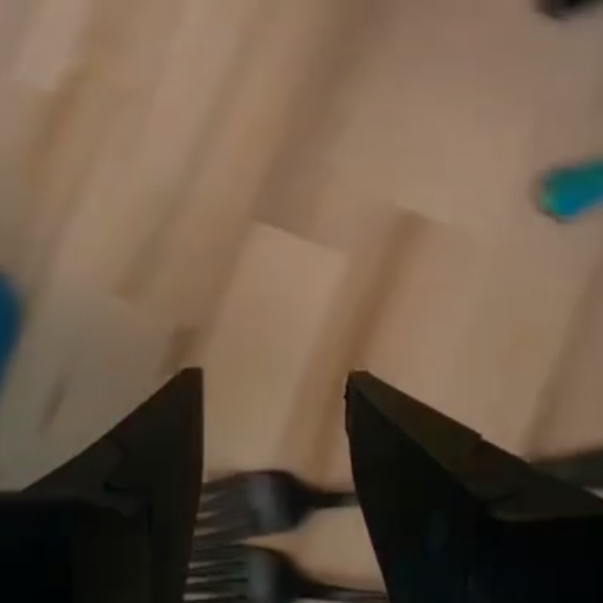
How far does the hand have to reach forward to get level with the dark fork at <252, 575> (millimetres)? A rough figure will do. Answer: 68 millimetres ahead.
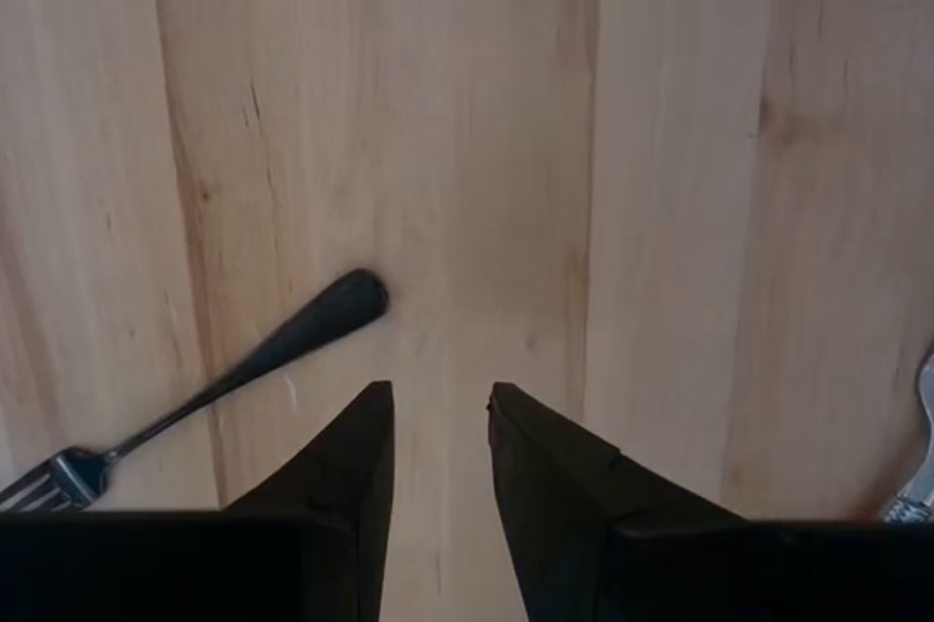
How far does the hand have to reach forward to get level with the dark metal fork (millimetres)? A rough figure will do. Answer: 97 millimetres ahead.
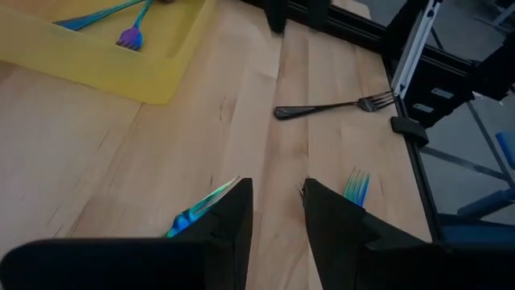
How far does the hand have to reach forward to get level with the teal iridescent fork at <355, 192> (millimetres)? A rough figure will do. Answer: 149 millimetres ahead.
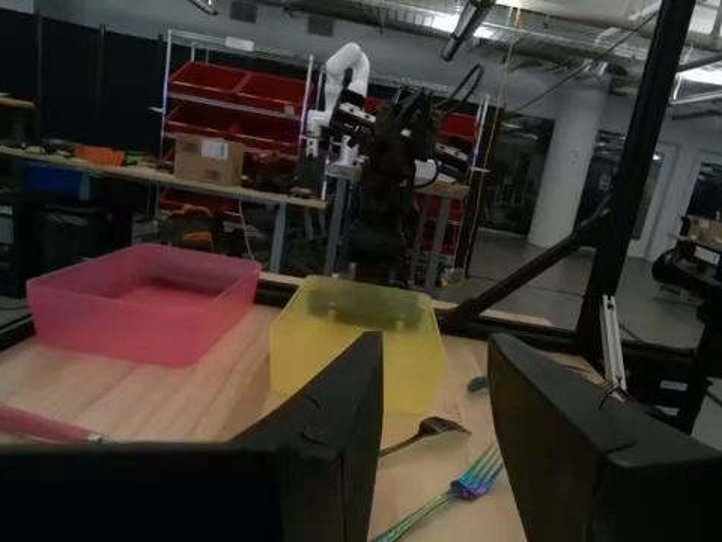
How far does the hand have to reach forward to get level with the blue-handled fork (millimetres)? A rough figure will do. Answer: 227 millimetres ahead.
